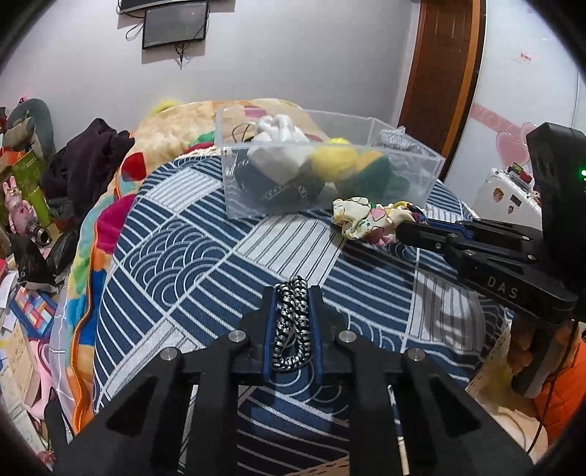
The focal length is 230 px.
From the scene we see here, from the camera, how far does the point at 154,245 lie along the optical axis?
0.547ft

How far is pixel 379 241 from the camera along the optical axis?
0.175 meters

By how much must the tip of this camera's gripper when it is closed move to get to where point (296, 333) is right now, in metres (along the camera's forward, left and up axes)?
(-0.017, -0.002, -0.017)

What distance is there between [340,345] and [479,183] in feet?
4.558

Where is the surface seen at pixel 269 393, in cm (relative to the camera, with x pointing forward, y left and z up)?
(9.8, 1.3, -8.2)

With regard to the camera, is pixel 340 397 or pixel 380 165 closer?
pixel 340 397

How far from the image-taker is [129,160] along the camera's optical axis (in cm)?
47.3

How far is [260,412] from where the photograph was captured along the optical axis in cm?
8.9

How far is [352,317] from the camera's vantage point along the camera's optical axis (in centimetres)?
14.3

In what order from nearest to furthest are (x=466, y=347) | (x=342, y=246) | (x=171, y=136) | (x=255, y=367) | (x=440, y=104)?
(x=255, y=367)
(x=466, y=347)
(x=342, y=246)
(x=171, y=136)
(x=440, y=104)

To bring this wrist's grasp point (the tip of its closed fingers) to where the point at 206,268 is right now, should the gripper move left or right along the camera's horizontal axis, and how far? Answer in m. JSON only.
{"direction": "left", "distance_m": 0.065}

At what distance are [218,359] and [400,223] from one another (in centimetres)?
15.6

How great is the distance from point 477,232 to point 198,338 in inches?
8.84

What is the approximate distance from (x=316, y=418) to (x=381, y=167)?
21.5 centimetres

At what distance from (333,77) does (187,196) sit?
1.797m

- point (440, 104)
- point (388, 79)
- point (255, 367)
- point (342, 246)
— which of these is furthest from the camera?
point (388, 79)

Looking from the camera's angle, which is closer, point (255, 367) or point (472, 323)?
point (255, 367)

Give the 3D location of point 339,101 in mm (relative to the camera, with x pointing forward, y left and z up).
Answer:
(1636, -389, 1147)

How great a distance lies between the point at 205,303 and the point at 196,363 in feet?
0.257

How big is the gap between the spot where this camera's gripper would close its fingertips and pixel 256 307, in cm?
3.0

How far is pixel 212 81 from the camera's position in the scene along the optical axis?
113.0 cm

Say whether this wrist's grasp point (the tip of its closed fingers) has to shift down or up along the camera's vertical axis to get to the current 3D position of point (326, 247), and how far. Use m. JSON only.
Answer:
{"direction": "up", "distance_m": 0.026}

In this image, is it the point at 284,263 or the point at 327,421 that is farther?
the point at 284,263

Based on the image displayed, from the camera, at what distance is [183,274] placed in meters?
0.152

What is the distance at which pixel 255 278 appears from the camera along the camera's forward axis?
0.529 feet

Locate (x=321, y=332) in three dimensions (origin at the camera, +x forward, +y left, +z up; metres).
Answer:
(0.084, -0.011, -0.038)

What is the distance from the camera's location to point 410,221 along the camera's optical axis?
160 mm
